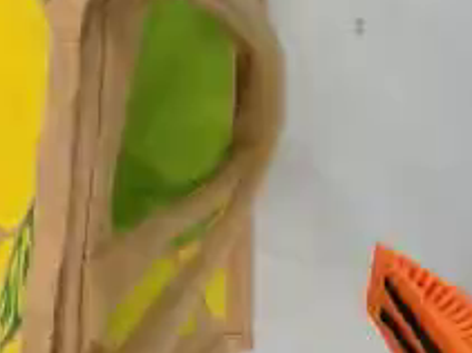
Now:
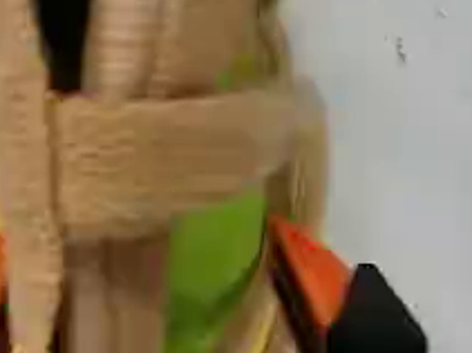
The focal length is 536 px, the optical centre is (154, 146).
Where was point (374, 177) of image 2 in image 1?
[326, 132]
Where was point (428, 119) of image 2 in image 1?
[375, 89]
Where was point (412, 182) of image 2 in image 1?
[356, 139]
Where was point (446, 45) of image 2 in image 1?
[396, 31]
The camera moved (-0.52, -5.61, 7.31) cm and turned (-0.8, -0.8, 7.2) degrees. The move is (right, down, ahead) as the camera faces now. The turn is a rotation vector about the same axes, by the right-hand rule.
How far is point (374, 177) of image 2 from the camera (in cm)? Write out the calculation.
In image 1: (326, 132)
Lens distortion: small
With the camera's turn undone = (326, 132) rotated by (0.8, 0.8, -7.2) degrees = (331, 102)
Shift in y = 102 − 177 = -75 px
Pixels from centre = 102 − 146 = -44 px
Depth = (focal length × move down − pixels from centre × move ahead) / shift = (536 × (-5.61) − (-44) × 7.31) / (-75) = (-3006.96 − (-321.64)) / (-75) = -2685.32 / (-75) = 35.8 cm
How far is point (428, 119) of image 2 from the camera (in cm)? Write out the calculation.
In image 1: (375, 89)
Lens distortion: small
With the camera's turn undone = (375, 89) rotated by (0.8, 0.8, -7.2) degrees = (375, 53)
Shift in y = 53 − 119 = -66 px
Pixels from centre = 53 − 146 = -93 px
Depth = (focal length × move down − pixels from centre × move ahead) / shift = (536 × (-5.61) − (-93) × 7.31) / (-66) = (-3006.96 − (-679.83)) / (-66) = -2327.13 / (-66) = 35.3 cm
